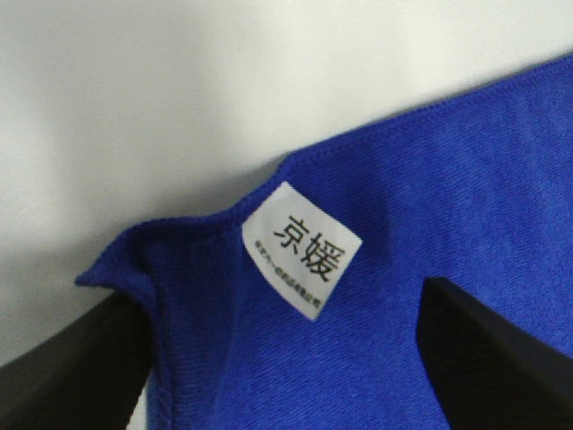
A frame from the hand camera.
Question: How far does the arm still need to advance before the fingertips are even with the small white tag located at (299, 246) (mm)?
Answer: 15 mm

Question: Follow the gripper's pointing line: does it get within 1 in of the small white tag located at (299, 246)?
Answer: yes

